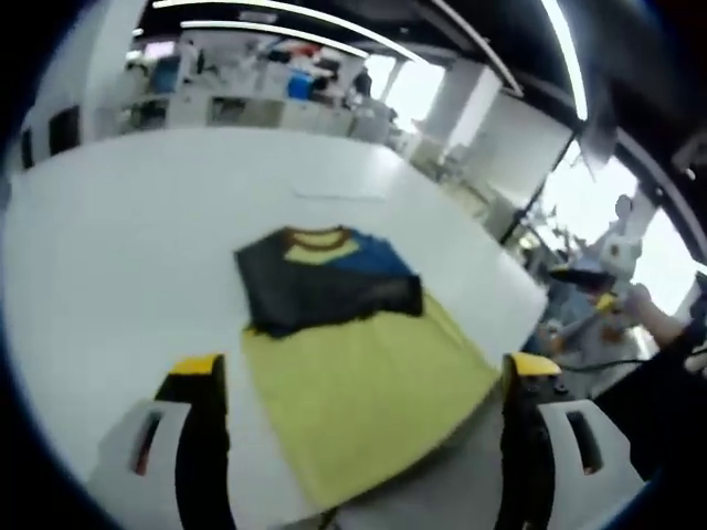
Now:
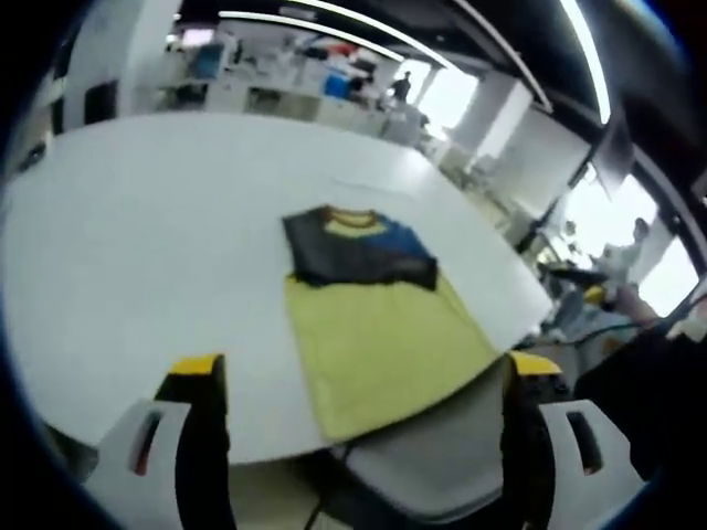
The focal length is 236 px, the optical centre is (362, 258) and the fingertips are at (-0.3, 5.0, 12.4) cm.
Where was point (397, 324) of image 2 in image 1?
[381, 367]
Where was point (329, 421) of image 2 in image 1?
[314, 489]
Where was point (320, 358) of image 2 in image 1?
[294, 424]
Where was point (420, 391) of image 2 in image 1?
[414, 440]
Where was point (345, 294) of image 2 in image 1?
[315, 339]
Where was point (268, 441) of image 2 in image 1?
[252, 513]
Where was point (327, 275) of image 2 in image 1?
[291, 322]
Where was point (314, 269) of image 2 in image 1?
[274, 317]
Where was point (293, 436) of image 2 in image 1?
[276, 507]
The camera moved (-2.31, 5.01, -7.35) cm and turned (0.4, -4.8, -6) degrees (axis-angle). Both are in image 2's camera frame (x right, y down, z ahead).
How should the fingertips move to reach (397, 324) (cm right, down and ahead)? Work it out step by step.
Match in image 1: (381, 367)
Lens distortion: too large to triangulate
Depth by eye: about 37.9 cm
Right of the camera: about 5.8 cm
Down from the camera: about 10.9 cm
Offset = (right, down, depth) - fingertips = (5.8, 10.9, 37.9) - (-0.3, 5.0, 12.4) = (6.1, 5.9, 25.5) cm
Is that point where the fingertips would close? no
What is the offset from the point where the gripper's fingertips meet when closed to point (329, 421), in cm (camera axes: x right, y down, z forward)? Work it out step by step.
Match in image 1: (314, 489)
Lens distortion: too large to triangulate
Depth by eye: about 23.1 cm
Right of the camera: about -3.9 cm
Down from the camera: about 19.6 cm
Offset = (right, down, depth) - fingertips = (-3.9, 19.6, 23.1) - (-0.3, 5.0, 12.4) = (-3.6, 14.6, 10.7) cm
Is that point where the fingertips would close? no
